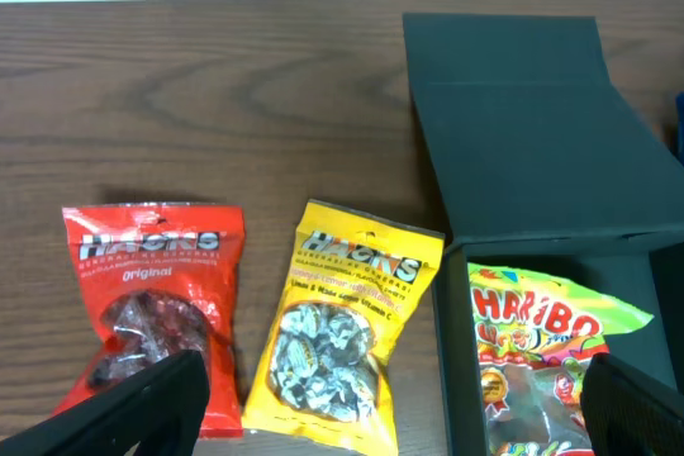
If every pixel's x is replaced by the image width minus x, which side of the yellow packet at column 365, row 261 does the Haribo packet at column 545, row 318 land on, right or left? Return JSON. -> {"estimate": "left"}
If the robot pushed the Haribo packet at column 545, row 318 sideways toward the yellow packet at column 365, row 261, would it push to the right or left, as seen by the camera? Return JSON. -> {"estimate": "left"}
